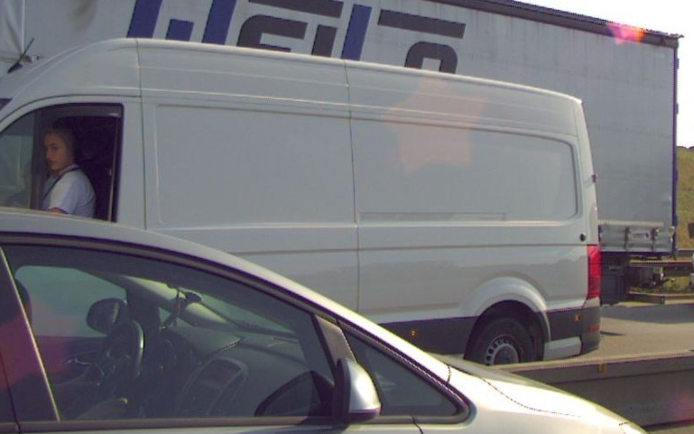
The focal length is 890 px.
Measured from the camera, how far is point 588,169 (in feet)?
25.7

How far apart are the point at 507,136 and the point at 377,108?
1.31 meters

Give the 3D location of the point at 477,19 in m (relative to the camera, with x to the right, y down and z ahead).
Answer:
(1.50, -2.22, 10.48)

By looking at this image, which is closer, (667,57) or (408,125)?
(408,125)

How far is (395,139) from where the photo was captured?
256 inches

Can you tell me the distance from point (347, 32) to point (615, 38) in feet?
14.3

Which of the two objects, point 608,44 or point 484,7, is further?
point 608,44

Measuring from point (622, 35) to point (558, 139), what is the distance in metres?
5.18

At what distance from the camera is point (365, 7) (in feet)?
31.3

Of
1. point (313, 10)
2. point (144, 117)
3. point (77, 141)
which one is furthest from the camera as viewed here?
point (313, 10)

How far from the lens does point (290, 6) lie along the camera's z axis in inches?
351

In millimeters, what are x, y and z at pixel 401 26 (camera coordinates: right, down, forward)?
(580, -2013, 9822)

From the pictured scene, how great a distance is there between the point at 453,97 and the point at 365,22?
9.71 feet

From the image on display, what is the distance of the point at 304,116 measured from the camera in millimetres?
6090

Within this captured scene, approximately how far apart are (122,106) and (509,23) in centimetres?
661

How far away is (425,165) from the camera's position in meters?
6.64

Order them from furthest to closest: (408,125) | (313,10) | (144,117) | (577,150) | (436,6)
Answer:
(436,6), (313,10), (577,150), (408,125), (144,117)

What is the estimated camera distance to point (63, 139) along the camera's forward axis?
5.05m

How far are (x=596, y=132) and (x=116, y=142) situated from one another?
431 cm

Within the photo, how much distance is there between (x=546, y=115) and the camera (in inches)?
296

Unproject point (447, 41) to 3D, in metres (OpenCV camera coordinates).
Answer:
(1.10, -1.89, 10.08)

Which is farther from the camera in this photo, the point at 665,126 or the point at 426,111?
the point at 665,126

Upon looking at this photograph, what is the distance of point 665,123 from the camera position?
41.2 ft
